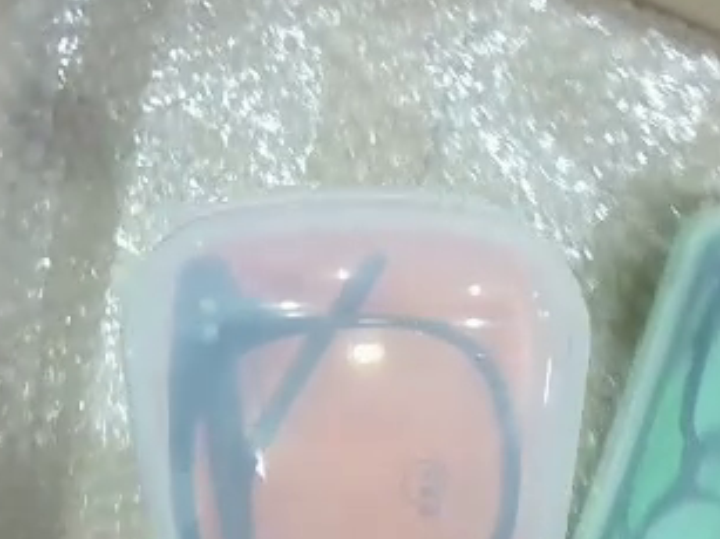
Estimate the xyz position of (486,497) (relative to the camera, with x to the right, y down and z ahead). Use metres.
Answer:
(0.017, 0.031, 0.112)

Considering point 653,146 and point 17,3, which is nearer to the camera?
point 17,3

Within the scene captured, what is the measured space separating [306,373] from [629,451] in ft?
0.57

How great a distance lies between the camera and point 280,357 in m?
0.11

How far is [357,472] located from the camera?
0.363 ft

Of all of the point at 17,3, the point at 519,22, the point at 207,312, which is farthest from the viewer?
the point at 519,22

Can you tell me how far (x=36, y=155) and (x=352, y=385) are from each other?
0.575 ft

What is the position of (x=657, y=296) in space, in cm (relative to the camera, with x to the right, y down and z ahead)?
(9.1, 0.7, 25.1)

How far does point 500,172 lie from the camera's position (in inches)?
10.03

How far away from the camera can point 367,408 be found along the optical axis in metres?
0.11

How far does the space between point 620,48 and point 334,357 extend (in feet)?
0.58

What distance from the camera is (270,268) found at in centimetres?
10.8

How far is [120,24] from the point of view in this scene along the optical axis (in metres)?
0.24

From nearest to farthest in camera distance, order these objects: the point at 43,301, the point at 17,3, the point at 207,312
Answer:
the point at 207,312 → the point at 17,3 → the point at 43,301

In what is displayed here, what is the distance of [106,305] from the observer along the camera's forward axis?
26.4 cm

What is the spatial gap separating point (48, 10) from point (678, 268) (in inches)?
7.95

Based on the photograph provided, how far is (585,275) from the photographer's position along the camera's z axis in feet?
0.86

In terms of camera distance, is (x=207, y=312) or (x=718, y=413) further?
(x=718, y=413)

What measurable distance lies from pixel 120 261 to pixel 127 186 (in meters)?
0.02

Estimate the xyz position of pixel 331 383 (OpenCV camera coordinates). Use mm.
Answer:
(-4, 15, 110)

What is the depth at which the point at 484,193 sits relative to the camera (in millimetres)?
256

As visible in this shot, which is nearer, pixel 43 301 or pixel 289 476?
pixel 289 476

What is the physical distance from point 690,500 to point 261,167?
0.567 ft
